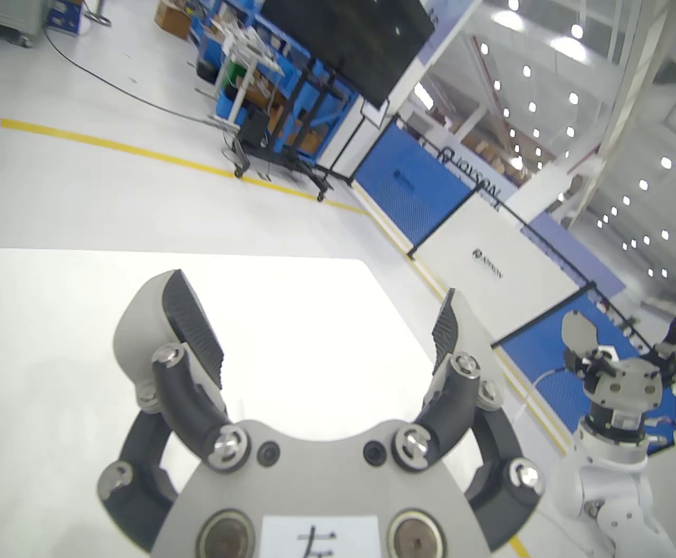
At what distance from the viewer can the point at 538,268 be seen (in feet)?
7.596

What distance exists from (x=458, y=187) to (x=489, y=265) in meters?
0.904

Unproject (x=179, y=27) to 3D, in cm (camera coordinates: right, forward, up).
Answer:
(-259.6, 400.4, 435.9)

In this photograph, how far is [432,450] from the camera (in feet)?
0.199

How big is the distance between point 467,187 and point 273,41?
3.169 meters

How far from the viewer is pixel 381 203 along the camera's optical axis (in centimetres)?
332.0

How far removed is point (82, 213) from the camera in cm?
112.5

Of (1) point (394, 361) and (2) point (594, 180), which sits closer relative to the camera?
(1) point (394, 361)

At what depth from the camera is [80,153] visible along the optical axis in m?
1.318

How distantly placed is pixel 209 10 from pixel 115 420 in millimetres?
5955

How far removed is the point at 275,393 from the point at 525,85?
22.842 feet

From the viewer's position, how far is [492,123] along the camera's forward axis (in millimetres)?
5936

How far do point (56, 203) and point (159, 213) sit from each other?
0.445 m

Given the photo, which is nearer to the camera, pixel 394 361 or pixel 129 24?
pixel 394 361

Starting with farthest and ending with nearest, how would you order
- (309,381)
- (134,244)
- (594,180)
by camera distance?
(594,180), (134,244), (309,381)

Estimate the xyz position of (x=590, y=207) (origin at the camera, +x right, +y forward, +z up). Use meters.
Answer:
(5.679, 5.090, 1.541)

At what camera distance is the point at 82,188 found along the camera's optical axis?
1.203 meters

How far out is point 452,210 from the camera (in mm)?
2772

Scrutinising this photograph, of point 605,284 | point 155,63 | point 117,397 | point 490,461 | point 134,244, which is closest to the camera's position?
point 490,461

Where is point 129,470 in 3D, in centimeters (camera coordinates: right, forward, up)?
(-5.3, 6.2, -5.1)

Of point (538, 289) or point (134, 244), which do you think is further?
point (538, 289)

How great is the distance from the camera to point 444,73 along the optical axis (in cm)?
548.8

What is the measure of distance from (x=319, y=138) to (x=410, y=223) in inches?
59.98
